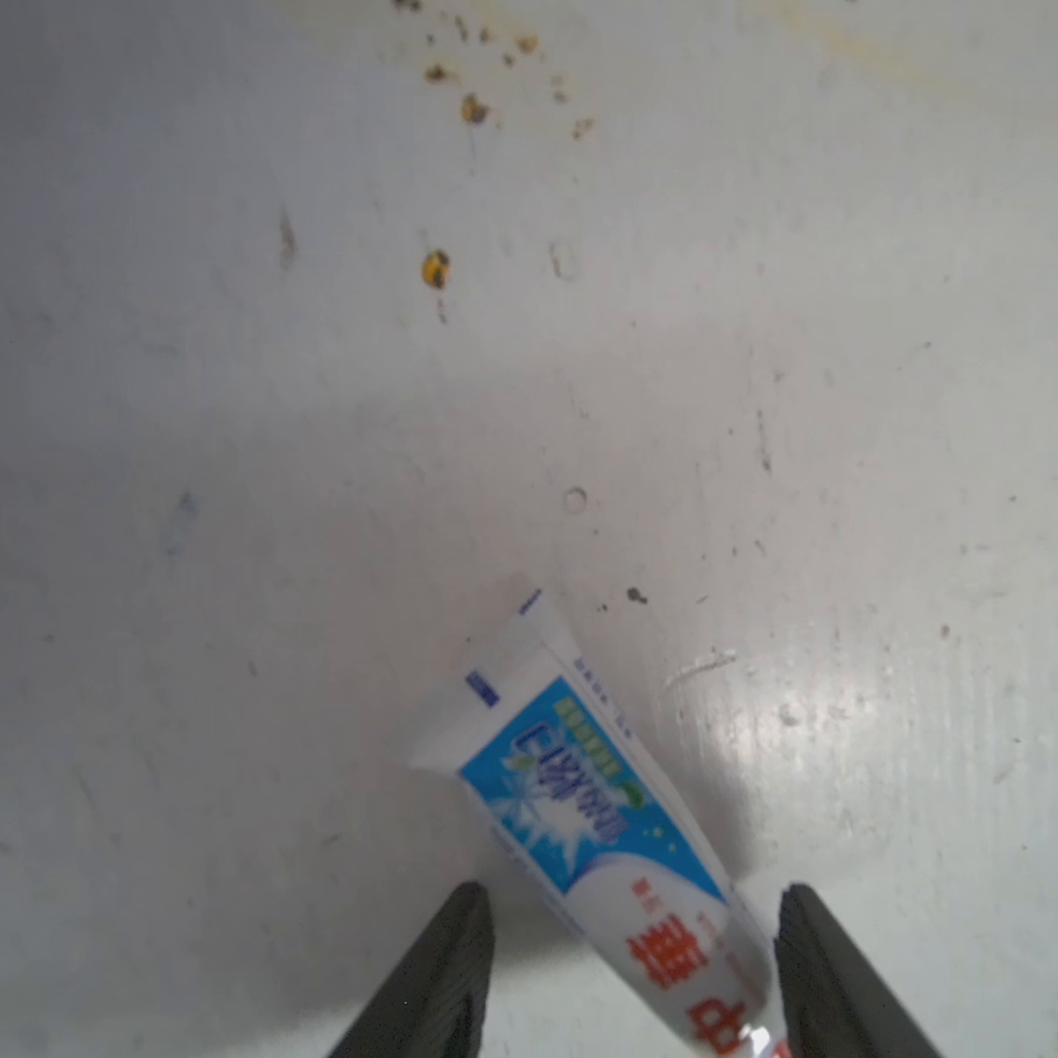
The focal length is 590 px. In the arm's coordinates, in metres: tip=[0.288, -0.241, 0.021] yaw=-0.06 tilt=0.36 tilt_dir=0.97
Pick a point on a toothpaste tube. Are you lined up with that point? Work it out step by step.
Toothpaste tube: at (586, 813)
Going straight down, the gripper lands at: (608, 903)
Error right in the picture ~ -0.004 m
Error up in the picture ~ 0.018 m
Picture right, in the arm's axes = (cos(yaw), sin(yaw)) = (cos(-0.06), sin(-0.06)) = (0.998, -0.060)
Picture up, in the arm's axes = (-sin(yaw), cos(yaw)) = (0.060, 0.998)
Move = error right * picture right + error up * picture up = -0.004 * (0.998, -0.060) + 0.018 * (0.060, 0.998) = (-0.003, 0.018) m
Goal = tip + move = (0.288, -0.241) + (-0.003, 0.018) = (0.285, -0.223) m
Length of the move = sqrt((-0.003)**2 + 0.018**2) = 0.018 m
Lined up (within 0.02 m)? 0.018 < 0.02, so yes
